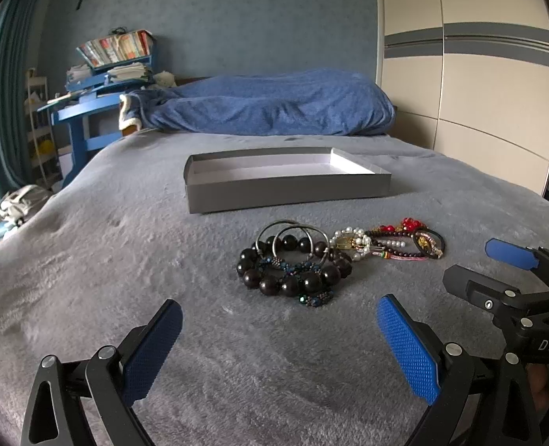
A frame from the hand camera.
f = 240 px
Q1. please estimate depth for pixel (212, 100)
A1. 106.1 centimetres.

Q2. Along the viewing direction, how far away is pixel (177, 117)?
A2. 99.2 centimetres.

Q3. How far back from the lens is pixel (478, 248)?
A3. 21.1 centimetres.

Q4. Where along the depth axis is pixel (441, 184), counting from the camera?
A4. 44.9 centimetres.

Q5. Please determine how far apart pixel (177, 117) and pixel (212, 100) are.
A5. 19.4 centimetres.

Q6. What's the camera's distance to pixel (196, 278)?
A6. 17.7 centimetres.

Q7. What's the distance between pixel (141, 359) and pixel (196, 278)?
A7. 11.3 centimetres.

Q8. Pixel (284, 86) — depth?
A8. 118.4 centimetres.

